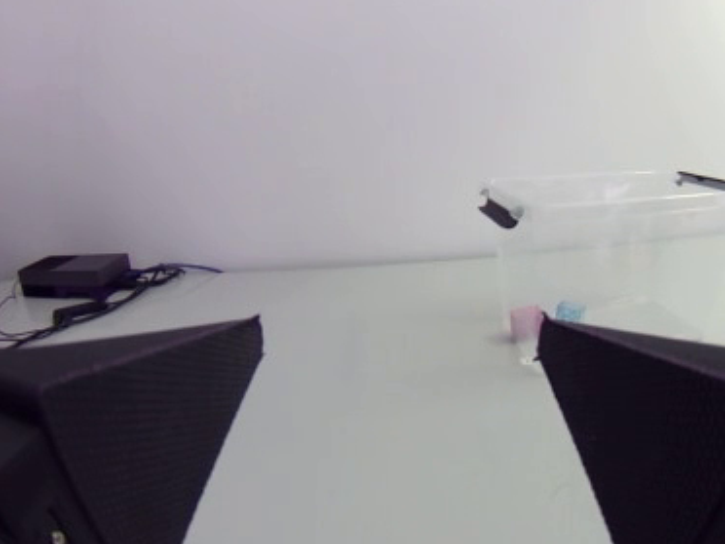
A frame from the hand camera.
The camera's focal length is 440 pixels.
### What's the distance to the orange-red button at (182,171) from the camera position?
orange-red button not visible

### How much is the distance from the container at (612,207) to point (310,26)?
around 57.8 cm

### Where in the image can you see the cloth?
no cloth in view

